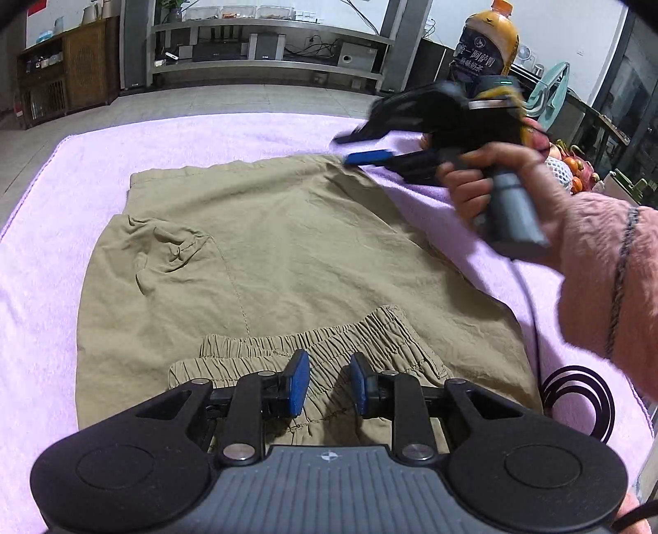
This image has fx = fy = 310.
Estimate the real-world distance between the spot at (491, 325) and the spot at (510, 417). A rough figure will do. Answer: 14 cm
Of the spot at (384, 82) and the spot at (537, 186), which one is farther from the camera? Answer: the spot at (384, 82)
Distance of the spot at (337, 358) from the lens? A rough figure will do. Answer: 15 cm
